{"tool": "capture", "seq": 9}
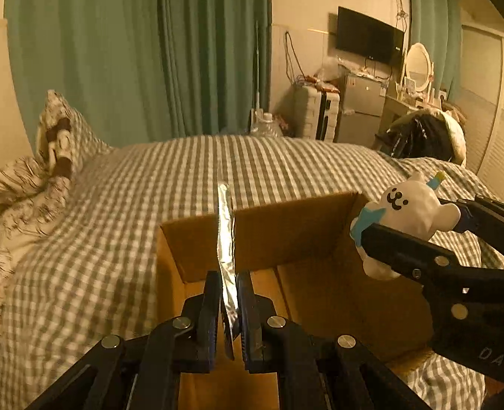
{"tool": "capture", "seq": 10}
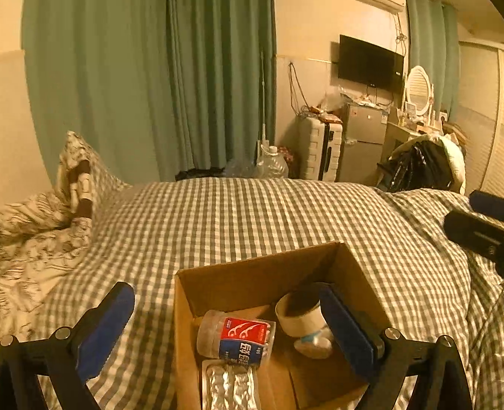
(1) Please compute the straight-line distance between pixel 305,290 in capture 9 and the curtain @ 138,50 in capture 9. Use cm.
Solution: Roughly 162.9 centimeters.
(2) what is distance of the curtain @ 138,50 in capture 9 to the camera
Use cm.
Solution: I'd estimate 113.0 centimeters.
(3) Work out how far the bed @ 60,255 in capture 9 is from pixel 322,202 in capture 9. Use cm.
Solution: My estimate is 32.8 centimeters.
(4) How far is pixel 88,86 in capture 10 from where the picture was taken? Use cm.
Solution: The depth is 68.9 centimeters.
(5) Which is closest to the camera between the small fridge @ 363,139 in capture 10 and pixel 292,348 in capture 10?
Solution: Pixel 292,348 in capture 10, I think.
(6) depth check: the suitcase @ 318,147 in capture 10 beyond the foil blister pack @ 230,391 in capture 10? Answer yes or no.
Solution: yes
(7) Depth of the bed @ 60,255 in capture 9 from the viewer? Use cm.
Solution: About 21.8 centimeters.
